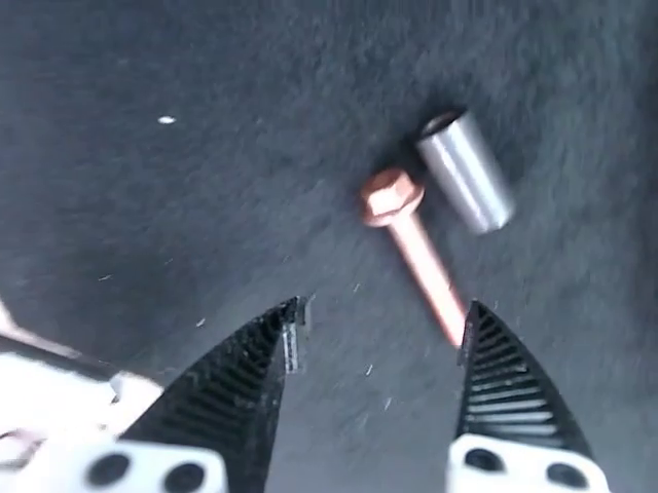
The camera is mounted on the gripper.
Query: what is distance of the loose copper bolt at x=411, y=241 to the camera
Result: Approximately 17.4 cm
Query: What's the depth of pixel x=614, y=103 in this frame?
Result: Approximately 14.6 cm
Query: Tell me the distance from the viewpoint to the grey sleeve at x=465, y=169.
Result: Approximately 15.6 cm
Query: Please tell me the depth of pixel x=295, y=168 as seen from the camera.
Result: Approximately 16.4 cm
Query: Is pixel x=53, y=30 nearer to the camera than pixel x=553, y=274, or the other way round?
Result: Pixel x=53, y=30
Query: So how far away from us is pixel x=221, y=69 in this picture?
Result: Approximately 14.9 cm
